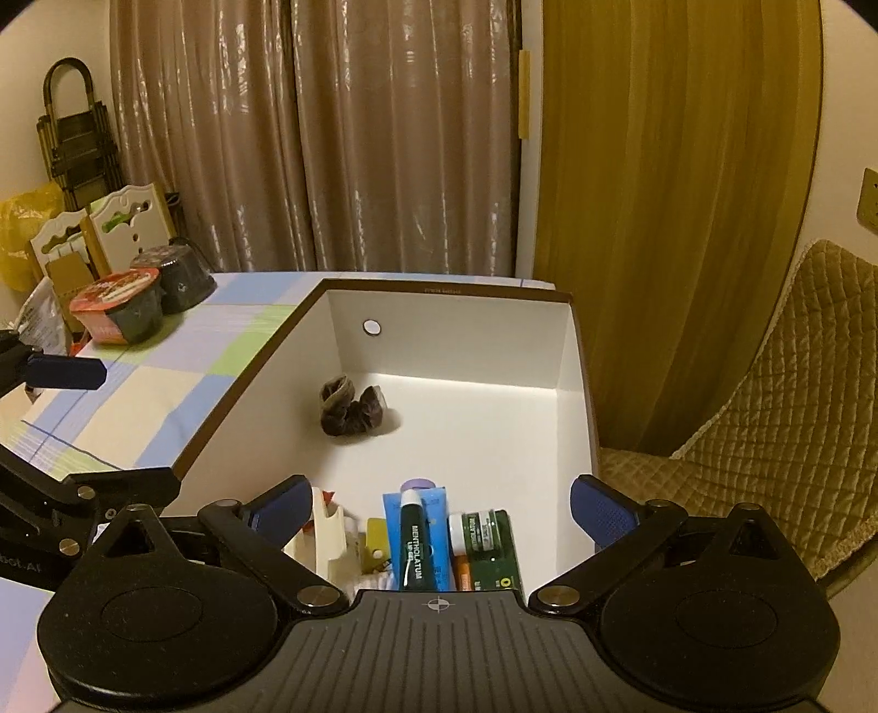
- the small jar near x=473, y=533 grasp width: 3.4 centimeters
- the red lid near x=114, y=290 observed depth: 49.9 centimeters
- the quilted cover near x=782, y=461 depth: 45.0 centimeters
